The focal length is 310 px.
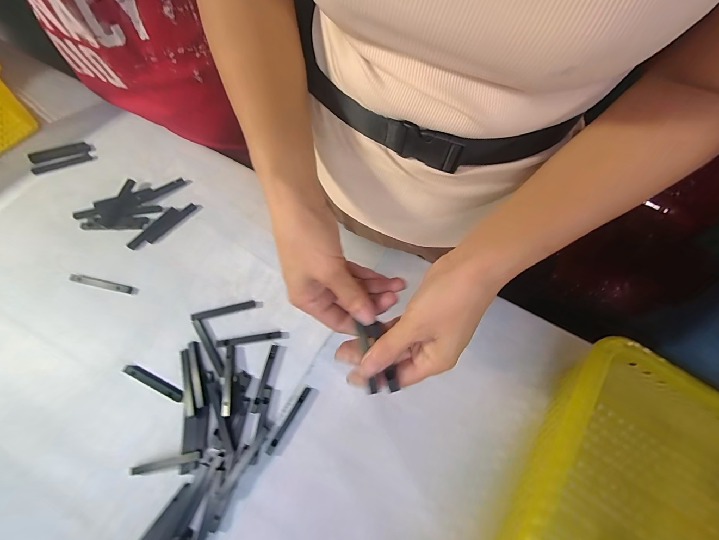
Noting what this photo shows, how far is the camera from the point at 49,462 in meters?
0.327

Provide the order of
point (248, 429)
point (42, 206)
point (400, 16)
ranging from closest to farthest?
point (400, 16), point (248, 429), point (42, 206)

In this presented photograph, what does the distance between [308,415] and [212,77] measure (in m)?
0.431

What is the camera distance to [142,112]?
45.8cm

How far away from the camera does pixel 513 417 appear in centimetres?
35.2

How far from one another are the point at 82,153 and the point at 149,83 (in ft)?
0.565

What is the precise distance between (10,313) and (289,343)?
1.152 feet

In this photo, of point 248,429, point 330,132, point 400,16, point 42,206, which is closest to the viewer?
point 400,16

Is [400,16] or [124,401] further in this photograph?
[124,401]

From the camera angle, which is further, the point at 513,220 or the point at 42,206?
the point at 42,206

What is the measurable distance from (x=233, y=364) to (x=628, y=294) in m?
1.030

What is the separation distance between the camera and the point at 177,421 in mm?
342

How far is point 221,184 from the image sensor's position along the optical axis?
1.474 ft

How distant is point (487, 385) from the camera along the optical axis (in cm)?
37.6

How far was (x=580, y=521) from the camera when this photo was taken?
32.6cm

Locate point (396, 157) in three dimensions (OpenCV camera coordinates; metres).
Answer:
(0.031, -0.096, 0.266)

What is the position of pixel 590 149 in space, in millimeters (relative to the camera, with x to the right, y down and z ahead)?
(166, -87, 223)

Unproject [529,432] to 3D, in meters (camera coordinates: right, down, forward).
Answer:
(0.186, 0.178, 0.339)

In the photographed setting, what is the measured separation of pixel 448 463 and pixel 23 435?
461 millimetres

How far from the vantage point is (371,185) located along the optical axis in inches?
11.42

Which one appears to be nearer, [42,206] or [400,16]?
[400,16]

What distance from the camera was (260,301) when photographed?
0.395 metres

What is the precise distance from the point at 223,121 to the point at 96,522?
484 mm
